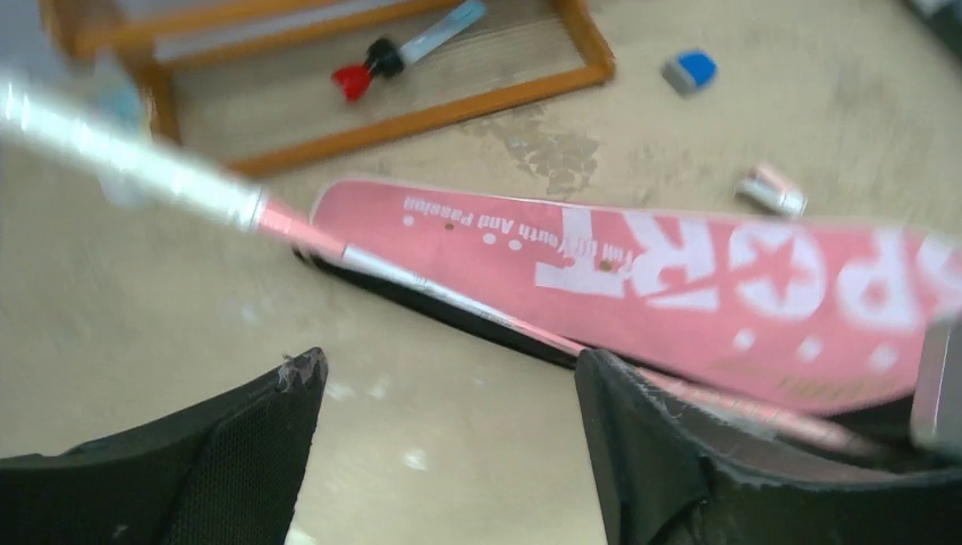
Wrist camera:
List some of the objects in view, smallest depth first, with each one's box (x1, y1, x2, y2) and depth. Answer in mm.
wooden frame: [37, 0, 615, 176], 412 mm
blue and white eraser: [661, 50, 717, 97], 566 mm

